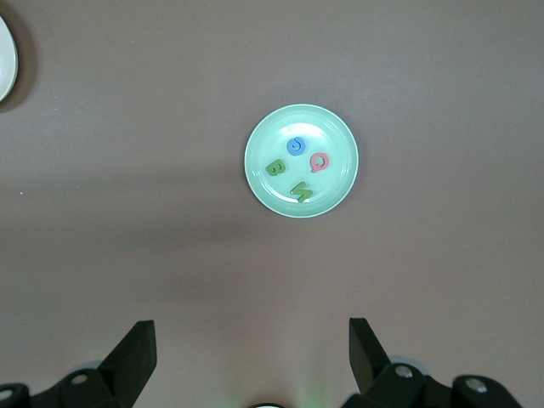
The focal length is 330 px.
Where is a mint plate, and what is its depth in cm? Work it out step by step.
Location: (340, 185)
Endpoints: (244, 161), (359, 161)
Apparent size = 359 − 244 = 115 px
Physical size ≈ 19.9 cm
Depth = focal length × physical size ÷ apparent size = 330 × 19.9 ÷ 115 = 57.1 cm
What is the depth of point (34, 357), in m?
0.70
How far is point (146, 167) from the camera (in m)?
0.60
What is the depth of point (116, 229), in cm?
63.1
